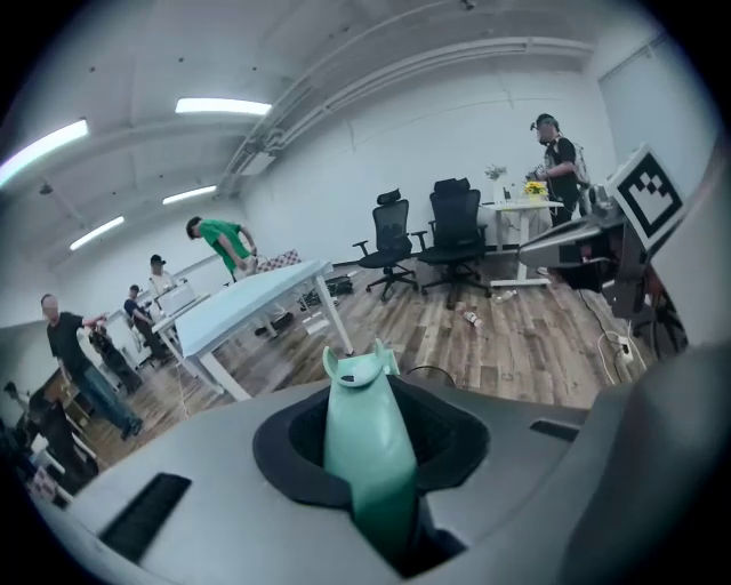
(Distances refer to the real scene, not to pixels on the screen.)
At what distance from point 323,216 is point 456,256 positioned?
3.064 m

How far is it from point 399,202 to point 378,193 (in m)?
1.053

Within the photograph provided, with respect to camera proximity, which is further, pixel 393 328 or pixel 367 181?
pixel 367 181

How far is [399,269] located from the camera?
8.472 ft

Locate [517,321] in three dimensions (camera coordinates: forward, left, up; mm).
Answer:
(1018, -1107, -218)

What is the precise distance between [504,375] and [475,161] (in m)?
2.631

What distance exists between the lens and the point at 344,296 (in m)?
2.323

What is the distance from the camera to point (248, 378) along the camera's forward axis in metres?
1.317

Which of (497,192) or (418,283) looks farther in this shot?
(418,283)

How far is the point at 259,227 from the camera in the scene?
4.647 metres

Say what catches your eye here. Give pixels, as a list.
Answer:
- pan (386, 357)
- green handle (363, 440)

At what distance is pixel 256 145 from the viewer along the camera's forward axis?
2508mm

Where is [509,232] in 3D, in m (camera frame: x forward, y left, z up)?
(2.009, -2.076, 0.865)

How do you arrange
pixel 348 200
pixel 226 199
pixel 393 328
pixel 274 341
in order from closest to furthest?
pixel 393 328, pixel 274 341, pixel 348 200, pixel 226 199

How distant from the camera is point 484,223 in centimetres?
210.3

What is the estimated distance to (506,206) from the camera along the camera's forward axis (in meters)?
1.024

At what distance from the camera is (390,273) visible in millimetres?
2030

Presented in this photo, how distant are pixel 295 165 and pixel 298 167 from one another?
0.408ft
